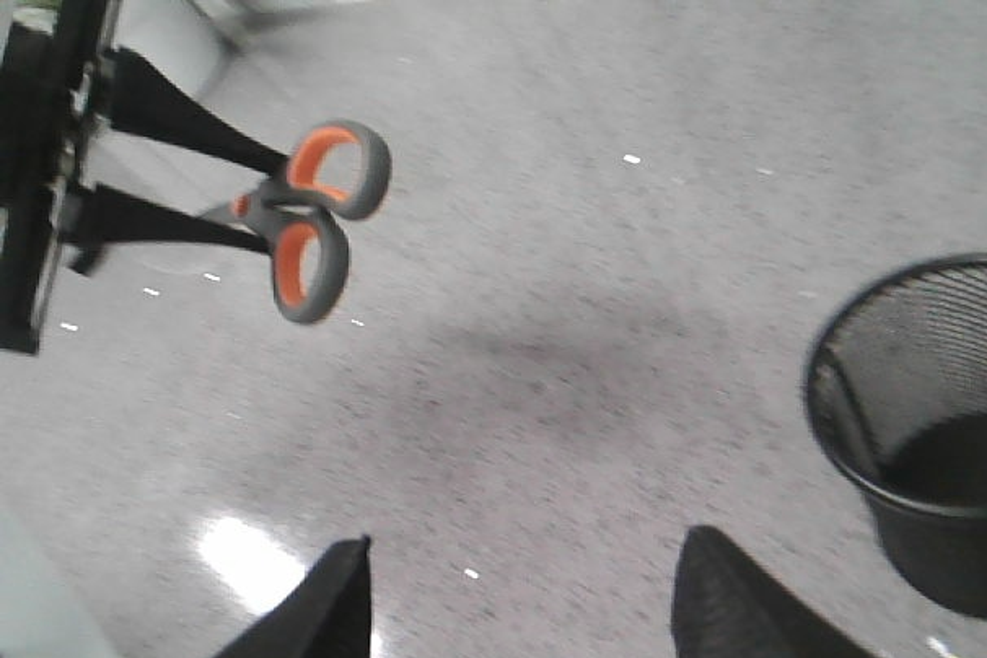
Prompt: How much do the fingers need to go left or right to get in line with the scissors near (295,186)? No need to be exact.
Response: Best guess: 9 centimetres to the left.

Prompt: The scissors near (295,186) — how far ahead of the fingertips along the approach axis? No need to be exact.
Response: 22 centimetres in the pointing direction.

